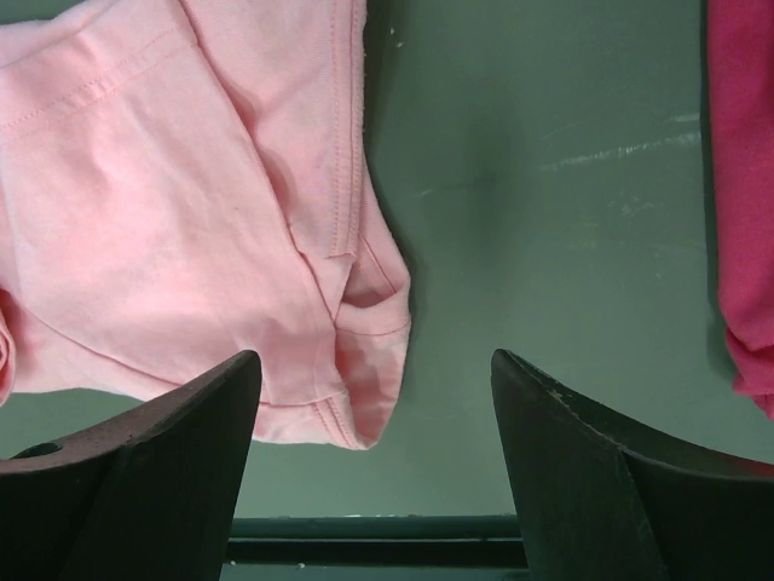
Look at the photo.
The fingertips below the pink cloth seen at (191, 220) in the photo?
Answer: Yes.
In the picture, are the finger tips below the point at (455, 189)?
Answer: Yes.
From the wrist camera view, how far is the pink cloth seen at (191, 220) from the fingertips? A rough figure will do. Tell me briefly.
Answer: 12 cm in a straight line.
